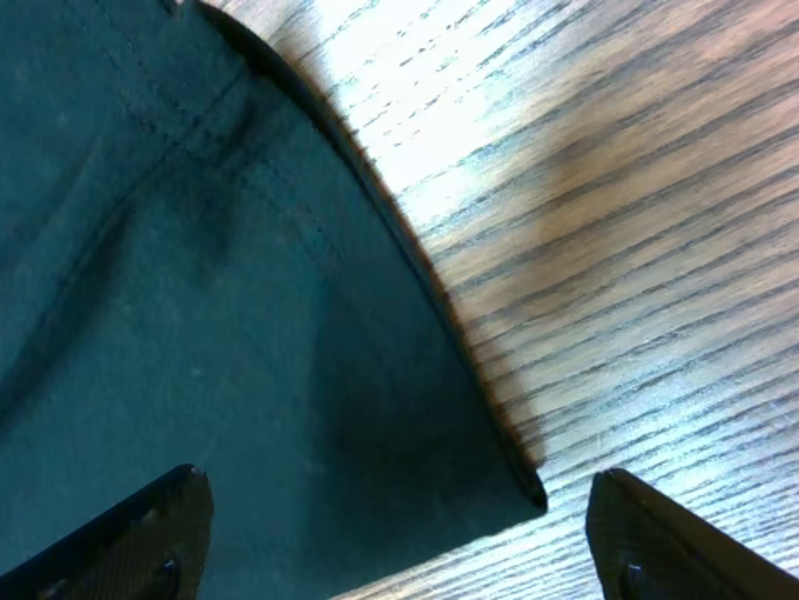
To point right at the dark fabric at 157,309, I need to shift 2.6 inches left and 0.3 inches up.
